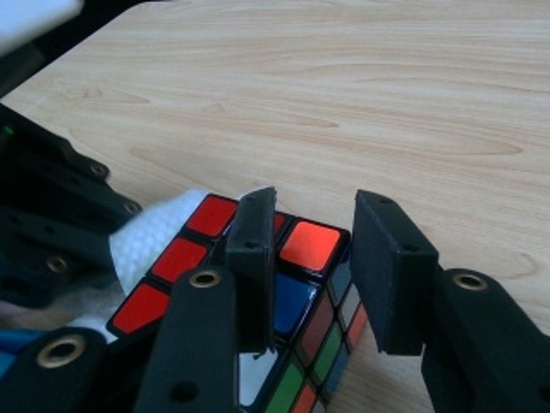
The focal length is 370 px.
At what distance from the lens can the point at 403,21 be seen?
11.45 inches

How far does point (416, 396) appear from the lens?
0.126 metres

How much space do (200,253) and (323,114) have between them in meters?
0.167

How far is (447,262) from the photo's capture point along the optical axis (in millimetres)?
153

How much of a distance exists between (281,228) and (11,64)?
9.0 cm

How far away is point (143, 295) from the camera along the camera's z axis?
0.316 ft

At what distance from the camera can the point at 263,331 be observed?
75mm

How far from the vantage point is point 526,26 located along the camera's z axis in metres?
0.243

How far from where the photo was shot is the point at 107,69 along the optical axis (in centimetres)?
40.3

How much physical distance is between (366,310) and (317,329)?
0.013 meters

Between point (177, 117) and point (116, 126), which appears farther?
point (116, 126)

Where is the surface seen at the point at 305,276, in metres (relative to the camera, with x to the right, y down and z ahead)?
(0.007, 0.017, 0.091)

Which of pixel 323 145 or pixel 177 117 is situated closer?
pixel 323 145

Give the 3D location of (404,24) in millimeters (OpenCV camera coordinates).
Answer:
(101, -141, 288)

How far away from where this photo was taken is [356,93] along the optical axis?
0.805 feet

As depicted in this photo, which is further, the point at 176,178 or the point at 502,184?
the point at 176,178

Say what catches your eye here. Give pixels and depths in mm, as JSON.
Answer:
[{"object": "cube", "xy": [172, 258], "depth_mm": 101}, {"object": "wipe", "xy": [146, 236], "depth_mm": 125}]

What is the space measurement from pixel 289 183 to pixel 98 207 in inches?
3.97
